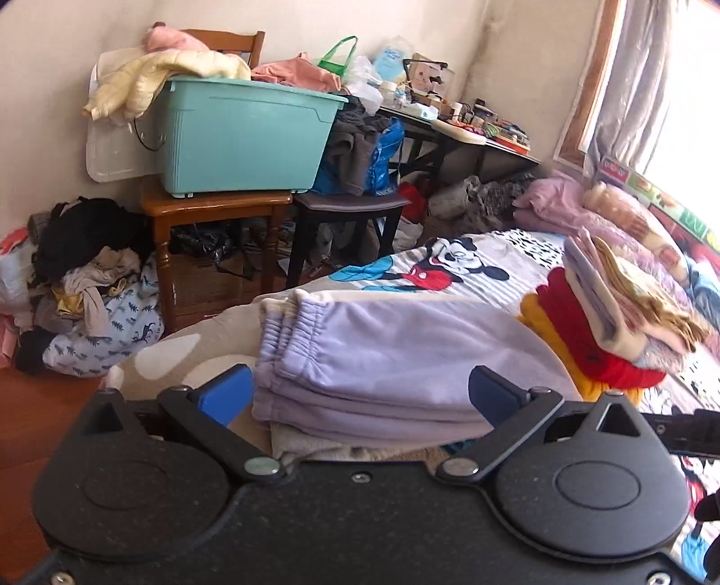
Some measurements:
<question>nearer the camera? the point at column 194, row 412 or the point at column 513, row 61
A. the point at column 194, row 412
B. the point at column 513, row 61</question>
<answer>A. the point at column 194, row 412</answer>
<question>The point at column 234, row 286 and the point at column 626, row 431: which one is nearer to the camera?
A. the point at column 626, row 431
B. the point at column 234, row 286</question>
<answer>A. the point at column 626, row 431</answer>
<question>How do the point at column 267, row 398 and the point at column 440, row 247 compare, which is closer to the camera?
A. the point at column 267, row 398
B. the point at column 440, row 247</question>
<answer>A. the point at column 267, row 398</answer>
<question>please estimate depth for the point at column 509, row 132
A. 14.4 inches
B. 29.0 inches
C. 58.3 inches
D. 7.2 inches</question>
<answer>C. 58.3 inches</answer>
